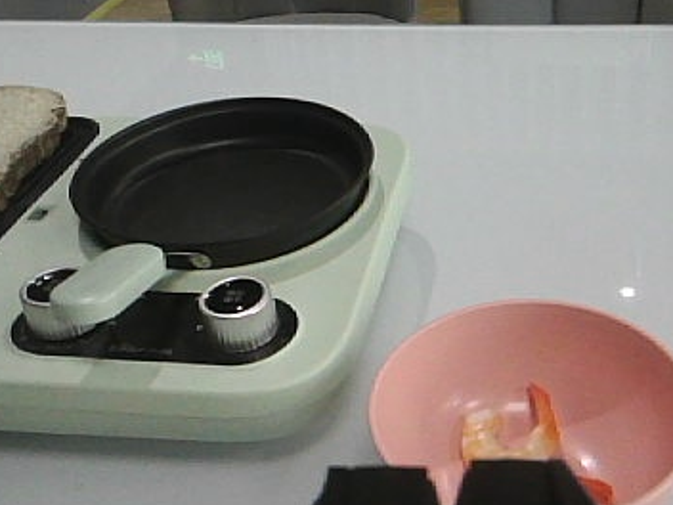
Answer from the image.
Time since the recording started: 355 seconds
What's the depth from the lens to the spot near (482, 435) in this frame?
Around 411 mm.
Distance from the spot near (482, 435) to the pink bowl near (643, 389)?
Around 73 mm.
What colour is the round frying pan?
Black
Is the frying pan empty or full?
Empty
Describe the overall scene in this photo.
A pale green cooking appliance with two silver-rimmed knobs sits on a light, glossy table, with a round pan on top and a slice of bread on its left side. A rounded bowl with some orange and white food in it is at the lower right. Dark gripper tips show at the bottom edge, and grey seating is partly visible in the background.
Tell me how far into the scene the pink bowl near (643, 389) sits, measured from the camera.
Around 392 mm.
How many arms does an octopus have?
An octopus has eight arms.
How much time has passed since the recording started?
355 seconds
